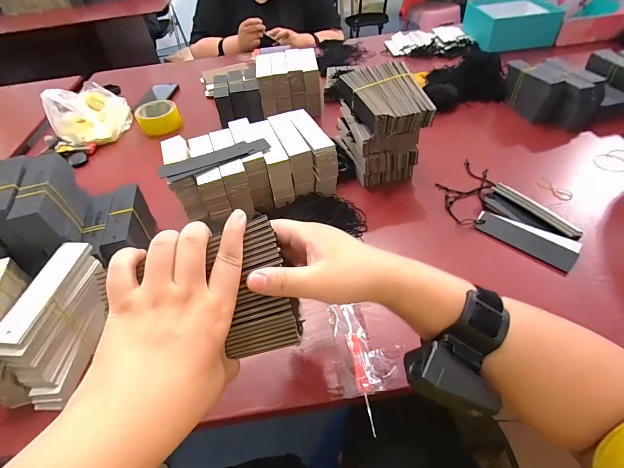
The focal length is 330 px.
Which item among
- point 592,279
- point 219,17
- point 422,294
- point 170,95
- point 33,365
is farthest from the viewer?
point 219,17

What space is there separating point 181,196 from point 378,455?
1.400 feet

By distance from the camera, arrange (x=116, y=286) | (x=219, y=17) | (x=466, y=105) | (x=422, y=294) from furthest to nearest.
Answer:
(x=219, y=17) > (x=466, y=105) > (x=422, y=294) > (x=116, y=286)

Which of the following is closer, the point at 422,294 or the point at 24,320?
the point at 422,294

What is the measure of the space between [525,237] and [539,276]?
0.198 feet

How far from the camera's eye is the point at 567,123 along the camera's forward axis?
27.64 inches

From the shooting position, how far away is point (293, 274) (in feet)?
0.795

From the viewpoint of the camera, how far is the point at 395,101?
0.494 meters

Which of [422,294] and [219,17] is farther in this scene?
[219,17]

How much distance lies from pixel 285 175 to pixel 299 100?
33.9 centimetres

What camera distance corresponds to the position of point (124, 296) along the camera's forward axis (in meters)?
0.209

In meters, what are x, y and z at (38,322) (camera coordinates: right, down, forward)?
(-0.275, 0.088, 0.333)

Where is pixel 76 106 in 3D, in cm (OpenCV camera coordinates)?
(-53.9, -29.2, 76.0)

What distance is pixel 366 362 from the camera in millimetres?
368

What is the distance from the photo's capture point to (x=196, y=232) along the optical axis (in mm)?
234

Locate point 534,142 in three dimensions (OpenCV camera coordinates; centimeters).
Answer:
(46.2, -19.0, 68.8)

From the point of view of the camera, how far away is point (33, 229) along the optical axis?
0.381 m

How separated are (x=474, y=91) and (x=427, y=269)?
2.522 feet

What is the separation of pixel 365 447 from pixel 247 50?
4.300 ft

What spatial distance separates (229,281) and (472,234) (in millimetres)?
397

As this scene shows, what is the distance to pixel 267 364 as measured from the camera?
378 millimetres

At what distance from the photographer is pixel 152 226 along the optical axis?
0.554 m

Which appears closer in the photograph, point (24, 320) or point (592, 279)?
point (24, 320)
